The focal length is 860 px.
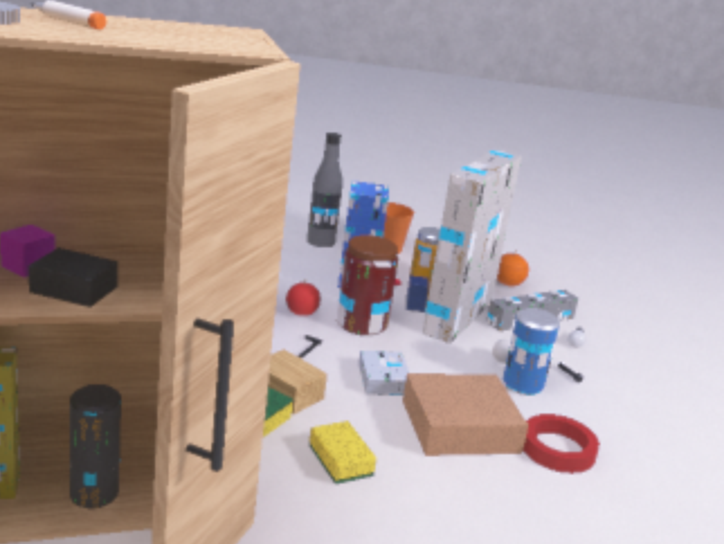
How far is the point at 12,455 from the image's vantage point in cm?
94.7

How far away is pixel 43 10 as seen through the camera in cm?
80.9

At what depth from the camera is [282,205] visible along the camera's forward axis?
82.3 centimetres

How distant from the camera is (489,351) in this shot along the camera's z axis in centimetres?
143.8

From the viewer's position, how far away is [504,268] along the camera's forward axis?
1.66 meters

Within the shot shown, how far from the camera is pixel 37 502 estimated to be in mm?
971

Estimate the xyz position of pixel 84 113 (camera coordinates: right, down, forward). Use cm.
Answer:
(-28.9, -16.6, 89.9)

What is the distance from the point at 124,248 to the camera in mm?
975

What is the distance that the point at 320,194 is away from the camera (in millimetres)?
1709

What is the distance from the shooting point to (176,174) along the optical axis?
64.8 centimetres
